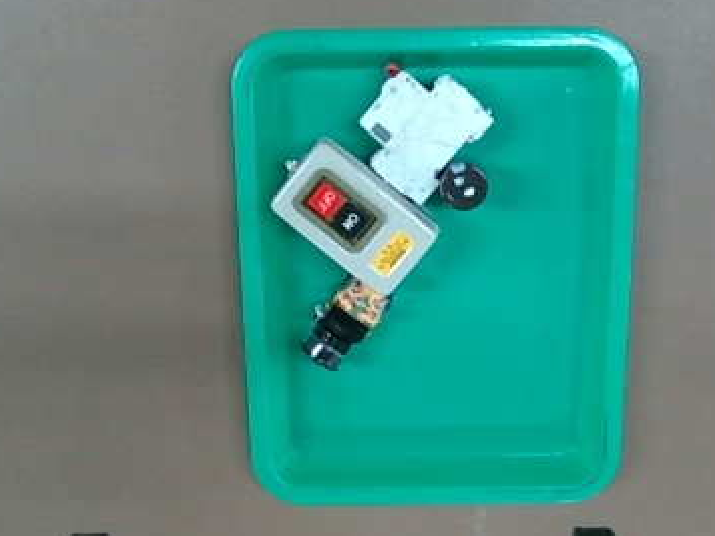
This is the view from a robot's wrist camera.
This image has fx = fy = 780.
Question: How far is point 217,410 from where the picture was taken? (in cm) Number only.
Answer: 59.0

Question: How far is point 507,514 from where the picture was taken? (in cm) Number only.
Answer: 59.7

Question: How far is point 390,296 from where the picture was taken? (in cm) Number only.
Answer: 55.8

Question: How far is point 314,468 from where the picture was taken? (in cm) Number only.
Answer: 58.2

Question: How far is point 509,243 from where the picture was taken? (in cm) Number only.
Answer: 54.7

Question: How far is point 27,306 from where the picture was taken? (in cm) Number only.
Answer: 58.0

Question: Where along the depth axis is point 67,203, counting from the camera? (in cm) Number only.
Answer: 56.0

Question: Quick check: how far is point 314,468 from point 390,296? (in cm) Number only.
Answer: 14.2

